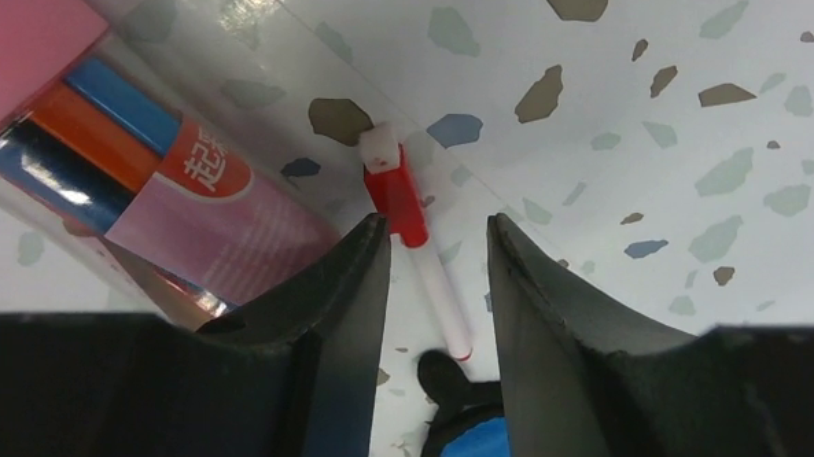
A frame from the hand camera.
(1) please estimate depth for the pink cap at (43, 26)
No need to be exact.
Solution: Roughly 10 cm.
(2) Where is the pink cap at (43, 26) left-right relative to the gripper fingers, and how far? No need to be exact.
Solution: 7 cm to the left.
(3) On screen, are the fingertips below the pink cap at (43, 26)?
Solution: Yes.
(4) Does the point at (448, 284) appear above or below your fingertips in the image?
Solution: Below.
